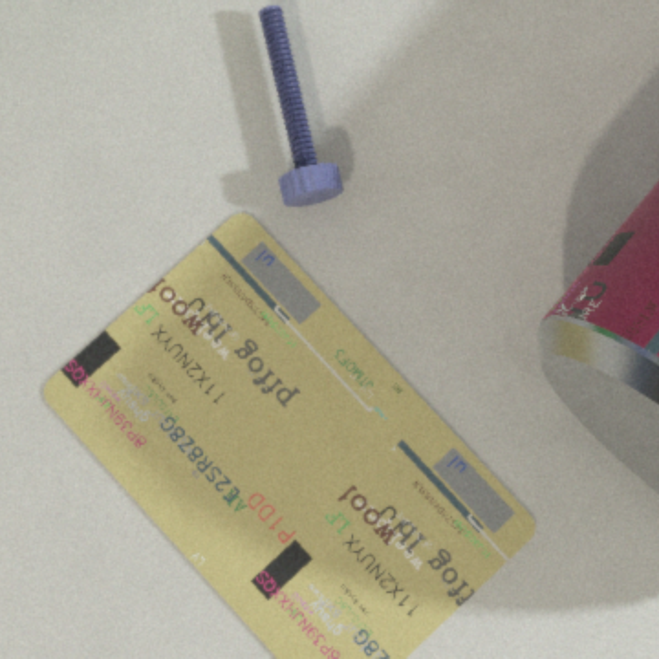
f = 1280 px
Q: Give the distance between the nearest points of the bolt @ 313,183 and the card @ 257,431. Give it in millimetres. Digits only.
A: 7
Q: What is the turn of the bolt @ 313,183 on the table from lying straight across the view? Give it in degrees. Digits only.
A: 77
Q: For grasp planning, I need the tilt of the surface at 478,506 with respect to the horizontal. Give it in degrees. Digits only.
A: 0
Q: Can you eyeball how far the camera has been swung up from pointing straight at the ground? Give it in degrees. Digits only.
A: 7
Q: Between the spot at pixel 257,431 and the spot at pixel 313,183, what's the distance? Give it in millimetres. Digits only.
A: 49
